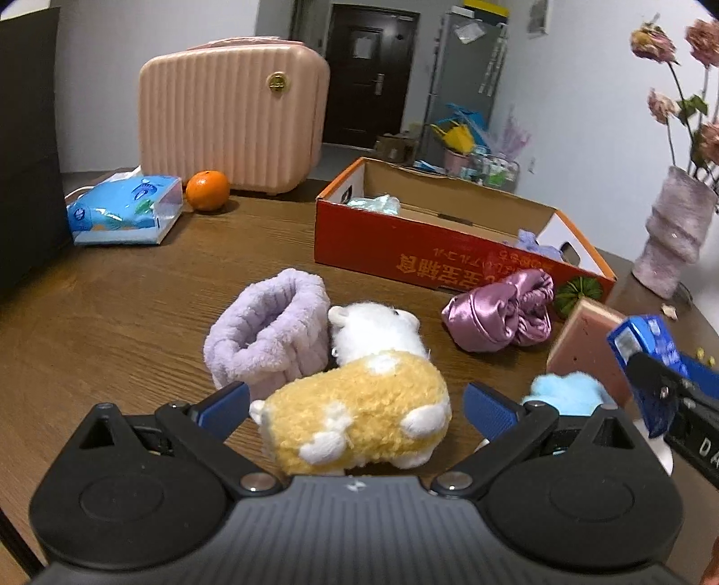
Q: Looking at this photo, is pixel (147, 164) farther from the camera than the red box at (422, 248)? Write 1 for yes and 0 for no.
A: 1
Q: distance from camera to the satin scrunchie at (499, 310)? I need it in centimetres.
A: Approximately 24.2 cm.
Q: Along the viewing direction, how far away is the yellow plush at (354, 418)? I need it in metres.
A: Around 0.153 m.
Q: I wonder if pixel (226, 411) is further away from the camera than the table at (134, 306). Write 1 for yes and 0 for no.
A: 0
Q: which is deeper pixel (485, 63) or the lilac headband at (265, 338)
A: The farther one is pixel (485, 63).
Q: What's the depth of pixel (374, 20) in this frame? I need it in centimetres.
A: Its depth is about 332.7 cm.
